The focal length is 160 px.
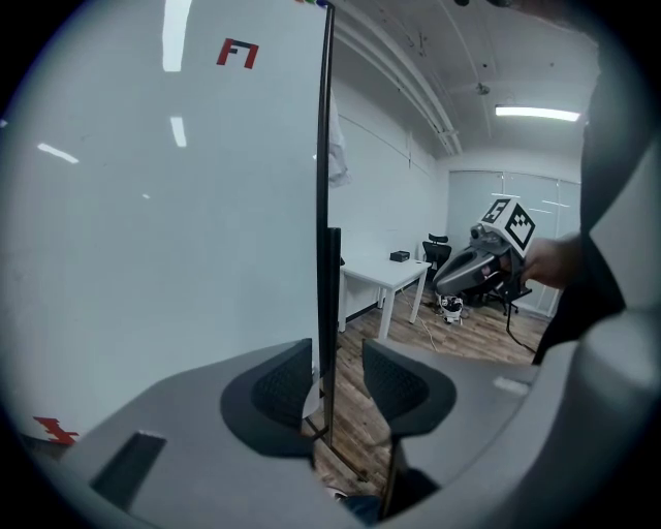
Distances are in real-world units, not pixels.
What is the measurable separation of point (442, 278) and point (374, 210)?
63.22 inches

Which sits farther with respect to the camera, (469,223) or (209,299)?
(469,223)

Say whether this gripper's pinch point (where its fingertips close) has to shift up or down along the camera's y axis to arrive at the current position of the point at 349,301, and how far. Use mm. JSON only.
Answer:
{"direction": "down", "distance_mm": 375}

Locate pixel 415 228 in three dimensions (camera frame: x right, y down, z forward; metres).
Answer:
(1.371, -0.566, 2.332)

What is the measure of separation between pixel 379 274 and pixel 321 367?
104.0 centimetres

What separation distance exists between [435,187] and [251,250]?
3.568 metres

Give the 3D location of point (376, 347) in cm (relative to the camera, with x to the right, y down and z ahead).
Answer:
(2.6, 4.9, 8.3)

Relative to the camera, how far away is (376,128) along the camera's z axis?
144.2cm

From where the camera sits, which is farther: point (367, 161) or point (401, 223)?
point (401, 223)

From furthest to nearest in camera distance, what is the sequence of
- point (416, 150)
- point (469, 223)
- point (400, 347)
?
1. point (469, 223)
2. point (416, 150)
3. point (400, 347)

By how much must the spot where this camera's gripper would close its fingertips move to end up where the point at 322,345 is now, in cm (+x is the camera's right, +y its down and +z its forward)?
(-2.6, 11.5, 18.7)

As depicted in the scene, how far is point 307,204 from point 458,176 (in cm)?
377.6

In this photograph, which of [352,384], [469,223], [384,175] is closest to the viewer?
[352,384]

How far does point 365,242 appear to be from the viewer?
5.538 feet

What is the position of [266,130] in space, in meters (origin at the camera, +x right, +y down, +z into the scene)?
(-0.078, -0.161, 0.146)

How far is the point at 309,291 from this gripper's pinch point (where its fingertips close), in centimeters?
14.3

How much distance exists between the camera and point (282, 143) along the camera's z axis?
0.163 metres

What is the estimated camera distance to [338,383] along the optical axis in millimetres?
1013

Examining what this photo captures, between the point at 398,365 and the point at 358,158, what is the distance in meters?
1.759

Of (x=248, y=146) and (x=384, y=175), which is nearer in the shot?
(x=248, y=146)

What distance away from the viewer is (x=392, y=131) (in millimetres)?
1617

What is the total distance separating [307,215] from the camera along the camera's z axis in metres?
0.213

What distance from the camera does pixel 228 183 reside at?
0.139 metres

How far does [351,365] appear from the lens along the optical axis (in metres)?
1.189

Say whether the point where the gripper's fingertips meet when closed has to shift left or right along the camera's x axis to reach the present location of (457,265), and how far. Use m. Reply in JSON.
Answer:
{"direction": "right", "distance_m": 0.218}

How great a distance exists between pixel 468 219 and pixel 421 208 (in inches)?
44.94

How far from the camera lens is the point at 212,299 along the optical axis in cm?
15.2
